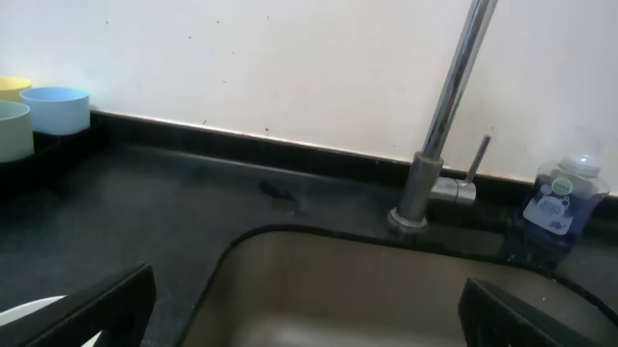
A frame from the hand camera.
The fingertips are 6.5 inches off the work surface.
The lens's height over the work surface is 9.5 inches.
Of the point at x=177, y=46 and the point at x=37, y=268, the point at x=177, y=46 is higher.
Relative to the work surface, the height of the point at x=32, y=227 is 0.0 inches.
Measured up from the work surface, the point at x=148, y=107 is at 2.5 inches.
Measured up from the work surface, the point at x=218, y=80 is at 4.8 inches.
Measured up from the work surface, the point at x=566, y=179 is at 3.5 inches.
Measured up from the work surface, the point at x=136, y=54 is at 5.6 inches.
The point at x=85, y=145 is 0.8 inches above the work surface.
